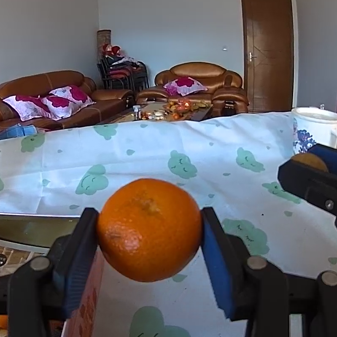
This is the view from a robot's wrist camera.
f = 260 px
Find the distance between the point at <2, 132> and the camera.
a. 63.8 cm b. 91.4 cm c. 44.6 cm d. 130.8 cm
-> d
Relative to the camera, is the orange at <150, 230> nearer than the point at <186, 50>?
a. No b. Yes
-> b
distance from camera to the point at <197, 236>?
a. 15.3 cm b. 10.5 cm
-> b
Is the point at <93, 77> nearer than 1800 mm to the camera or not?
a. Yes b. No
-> b
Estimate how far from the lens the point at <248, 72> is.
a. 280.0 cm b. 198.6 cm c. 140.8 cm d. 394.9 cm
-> d
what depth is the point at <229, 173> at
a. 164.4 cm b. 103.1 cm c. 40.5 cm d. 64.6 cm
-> c
